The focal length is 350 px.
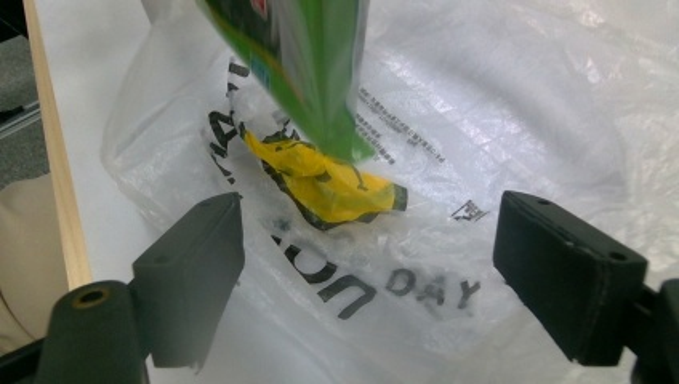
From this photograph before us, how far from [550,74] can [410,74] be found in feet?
0.273

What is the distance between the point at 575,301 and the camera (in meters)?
0.072

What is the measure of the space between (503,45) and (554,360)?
0.602ft

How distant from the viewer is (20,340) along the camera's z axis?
0.969 ft

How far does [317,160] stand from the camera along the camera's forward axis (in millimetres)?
167

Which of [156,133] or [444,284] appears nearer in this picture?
[444,284]

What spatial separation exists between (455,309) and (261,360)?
93 mm

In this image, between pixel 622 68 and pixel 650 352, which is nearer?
pixel 650 352

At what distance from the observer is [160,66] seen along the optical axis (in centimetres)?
25.3

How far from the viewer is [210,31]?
259 millimetres

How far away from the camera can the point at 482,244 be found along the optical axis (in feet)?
0.553

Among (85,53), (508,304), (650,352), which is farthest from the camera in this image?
(85,53)

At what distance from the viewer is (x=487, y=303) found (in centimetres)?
15.7

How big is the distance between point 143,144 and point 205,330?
18.8 centimetres

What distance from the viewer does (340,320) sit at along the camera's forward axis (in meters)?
0.163

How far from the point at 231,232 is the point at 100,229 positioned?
0.159m

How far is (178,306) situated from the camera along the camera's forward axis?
0.066 metres

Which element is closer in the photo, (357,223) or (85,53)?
(357,223)

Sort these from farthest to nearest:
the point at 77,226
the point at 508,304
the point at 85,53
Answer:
the point at 85,53 → the point at 77,226 → the point at 508,304

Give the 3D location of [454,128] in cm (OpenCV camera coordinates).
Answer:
(6.6, -3.6, 20.1)

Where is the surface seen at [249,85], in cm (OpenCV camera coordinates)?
(-5.8, -6.9, 22.5)

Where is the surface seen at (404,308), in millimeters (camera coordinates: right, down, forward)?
(30, 54, 160)

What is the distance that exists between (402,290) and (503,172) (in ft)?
0.279
